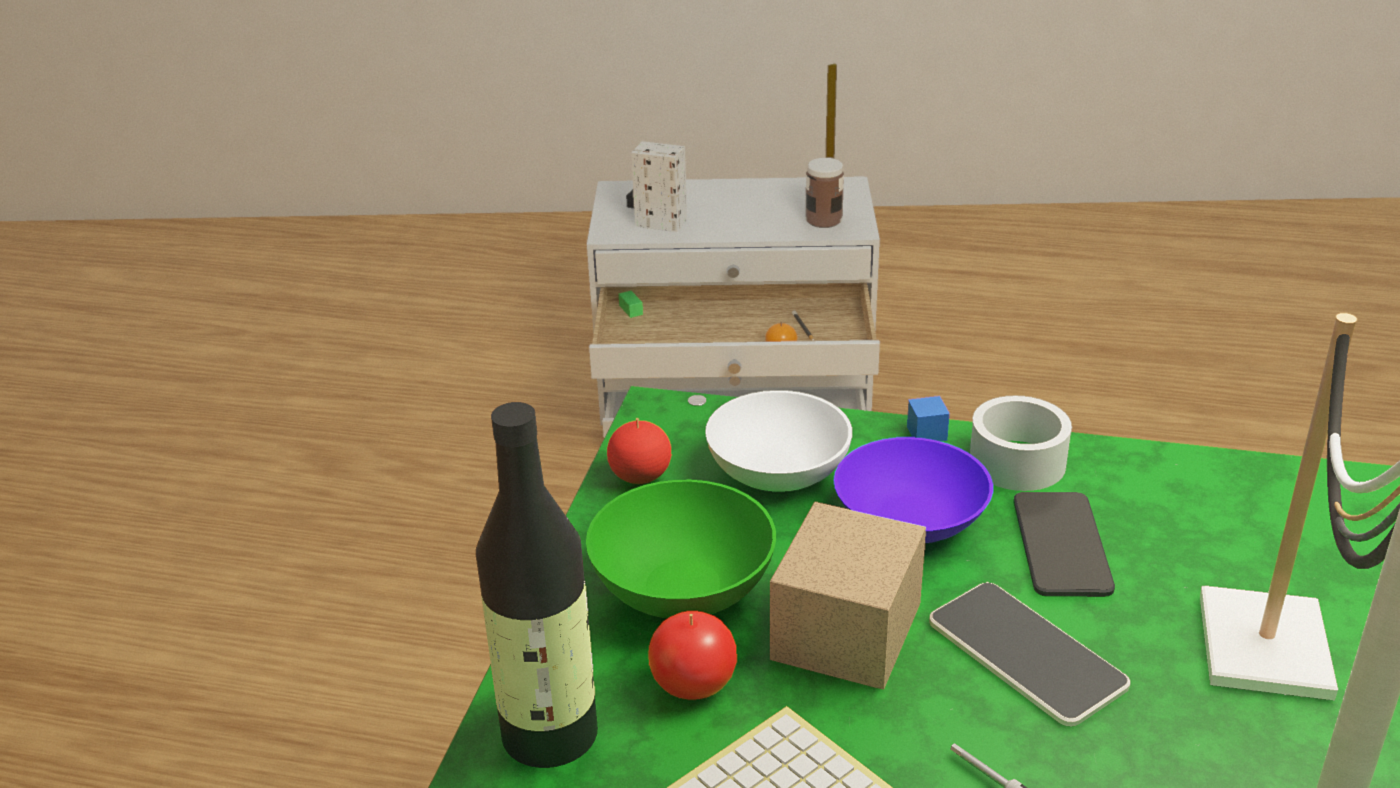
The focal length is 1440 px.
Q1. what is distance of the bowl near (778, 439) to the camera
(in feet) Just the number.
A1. 4.8

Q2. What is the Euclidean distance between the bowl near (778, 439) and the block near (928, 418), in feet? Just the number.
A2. 0.5

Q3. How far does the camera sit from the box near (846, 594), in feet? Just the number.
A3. 3.7

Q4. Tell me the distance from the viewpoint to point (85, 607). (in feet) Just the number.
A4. 8.8

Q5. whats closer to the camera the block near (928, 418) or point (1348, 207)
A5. block near (928, 418)

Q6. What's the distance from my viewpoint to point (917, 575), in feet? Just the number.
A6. 4.0

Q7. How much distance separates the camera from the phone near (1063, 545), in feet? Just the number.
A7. 4.3

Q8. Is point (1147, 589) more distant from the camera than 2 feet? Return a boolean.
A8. true

